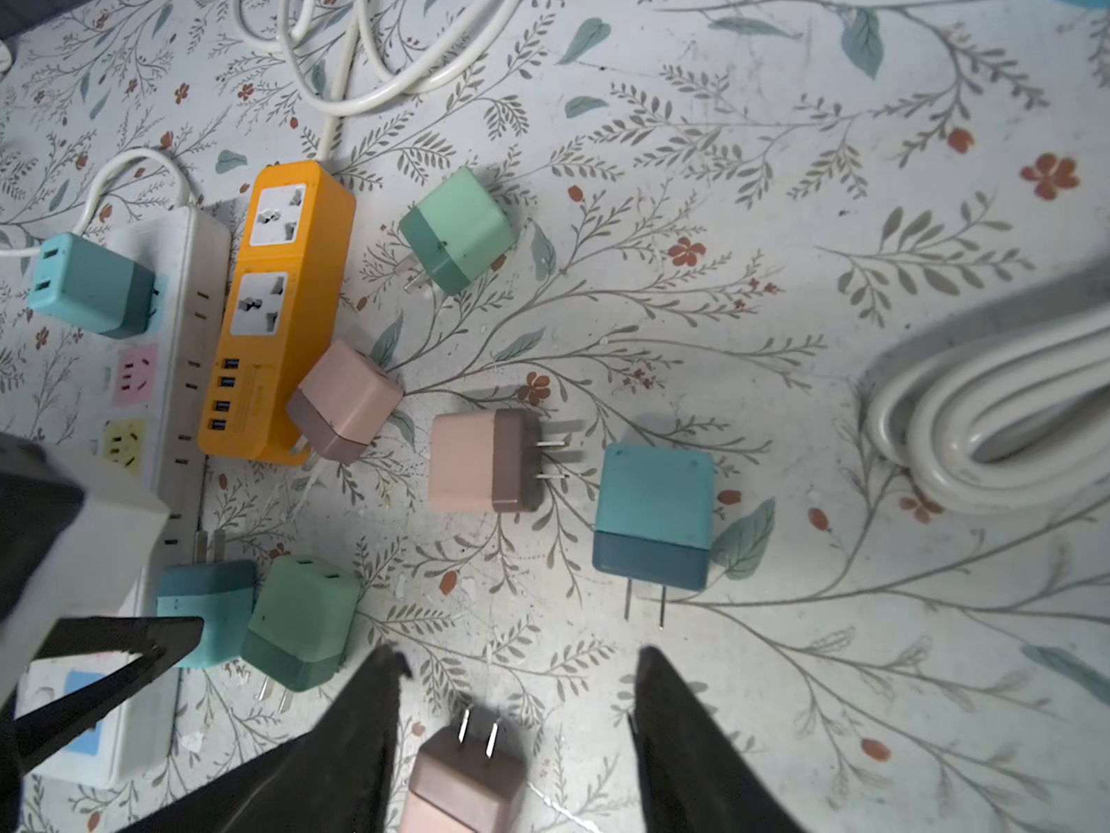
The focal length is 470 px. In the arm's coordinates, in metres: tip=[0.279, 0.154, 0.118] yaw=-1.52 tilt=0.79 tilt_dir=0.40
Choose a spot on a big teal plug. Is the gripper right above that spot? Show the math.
Big teal plug: at (653, 519)
Going straight down, the gripper lands at: (607, 610)
Gap right in the image ≈ 0.023 m
Gap up in the image ≈ 0.033 m
Image right, in the arm's axes = (cos(yaw), sin(yaw)) = (cos(-1.52), sin(-1.52)) = (0.051, -0.999)
Image up, in the arm's axes = (-sin(yaw), cos(yaw)) = (0.999, 0.051)
Move = gap right × image right + gap up × image up = 0.023 × (0.051, -0.999) + 0.033 × (0.999, 0.051) = (0.034, -0.021) m
Goal = tip + move = (0.279, 0.154) + (0.034, -0.021) = (0.313, 0.133) m
Distance to move = √(0.034² + (-0.021)²) = 0.040 m
Lined up (within 0.02 m)? 0.040 ≥ 0.02, so no
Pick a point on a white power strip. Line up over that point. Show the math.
White power strip: at (191, 322)
Going straight down, the gripper lands at: (607, 610)
Gap right in the image ≈ -0.241 m
Gap up in the image ≈ 0.144 m
Image right, in the arm's axes = (cos(yaw), sin(yaw)) = (cos(-1.52), sin(-1.52)) = (0.051, -0.999)
Image up, in the arm's axes = (-sin(yaw), cos(yaw)) = (0.999, 0.051)
Move = gap right × image right + gap up × image up = -0.241 × (0.051, -0.999) + 0.144 × (0.999, 0.051) = (0.132, 0.248) m
Goal = tip + move = (0.279, 0.154) + (0.132, 0.248) = (0.411, 0.402) m
Distance to move = √(0.132² + 0.248²) = 0.281 m
Lined up already (within 0.02 m)? 0.281 ≥ 0.02, so no
